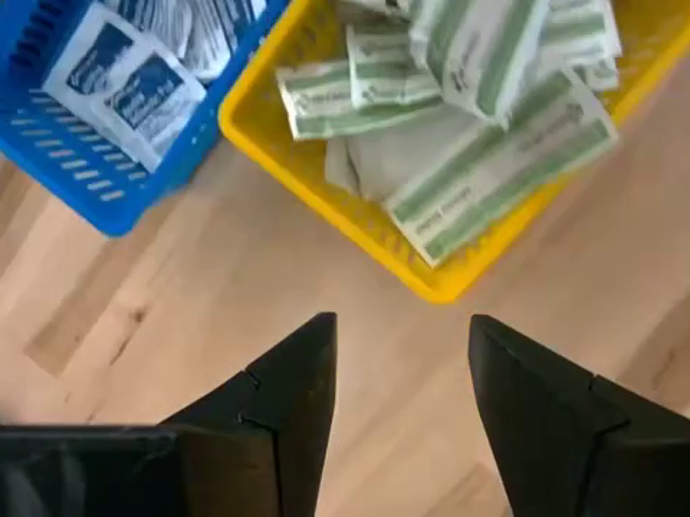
* **straight-line distance the yellow bin at [479, 129] to point [46, 388]:** 0.278 meters
* **point [0, 85] to point [331, 303] straight line:** 0.181 meters
* **shallower of the yellow bin at [479, 129] and the blue bin at [40, 141]:** The yellow bin
* **point [46, 388] z-depth:** 0.278 meters
* **point [157, 216] camera distance:** 0.247 meters
* **estimated depth of point [51, 76]:** 0.227 meters
* **point [331, 303] camera depth:** 0.242 meters
* **which farther point [0, 85] vs point [433, 289]:** Point [0, 85]
